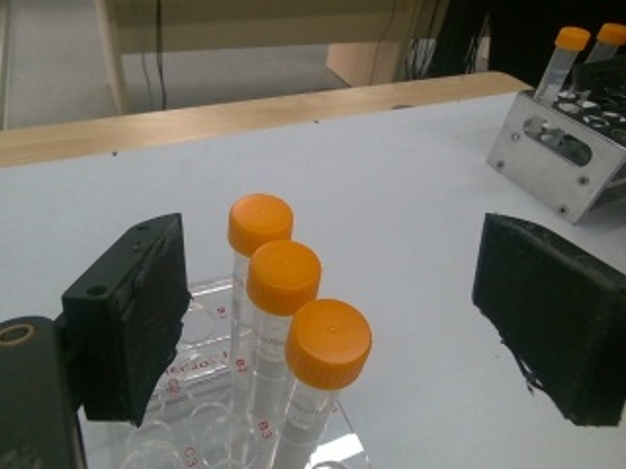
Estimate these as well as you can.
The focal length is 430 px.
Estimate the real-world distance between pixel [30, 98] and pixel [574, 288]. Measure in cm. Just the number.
215
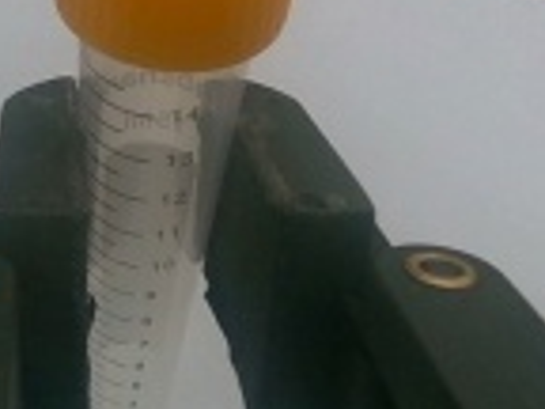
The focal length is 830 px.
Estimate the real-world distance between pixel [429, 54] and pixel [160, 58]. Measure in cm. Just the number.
27
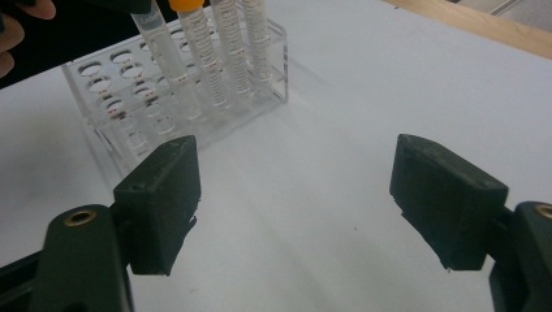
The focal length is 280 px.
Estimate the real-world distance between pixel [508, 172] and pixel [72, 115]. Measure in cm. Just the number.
39
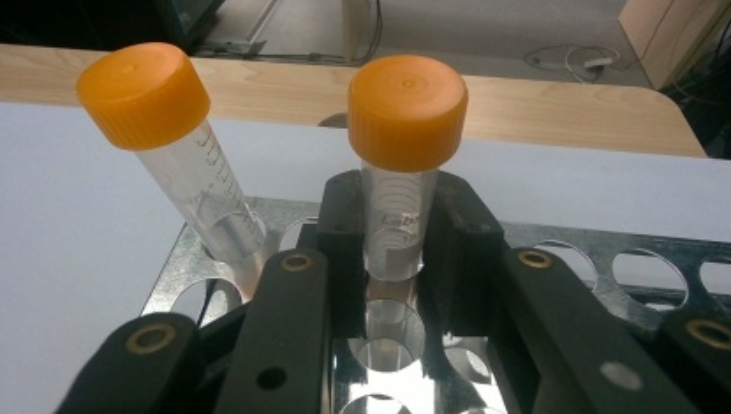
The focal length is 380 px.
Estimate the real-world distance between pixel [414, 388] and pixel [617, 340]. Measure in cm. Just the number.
4
